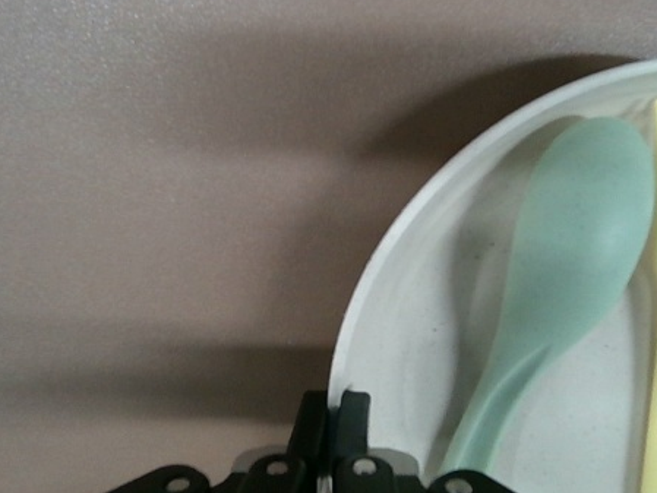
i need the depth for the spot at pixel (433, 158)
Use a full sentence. The depth of the spot at pixel (433, 158) is 15.6 centimetres.
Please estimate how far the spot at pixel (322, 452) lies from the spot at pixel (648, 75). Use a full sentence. Taking depth into account, the spot at pixel (322, 452) and the spot at pixel (648, 75) are 13.1 centimetres apart.
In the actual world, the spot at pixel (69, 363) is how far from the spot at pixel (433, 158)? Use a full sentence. The real-world distance between the spot at pixel (69, 363) and the spot at pixel (433, 158) is approximately 11.9 centimetres.
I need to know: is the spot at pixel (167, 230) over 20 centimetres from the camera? no
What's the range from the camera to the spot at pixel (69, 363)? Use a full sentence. From where the picture was taken, the spot at pixel (69, 363) is about 16.8 centimetres away.
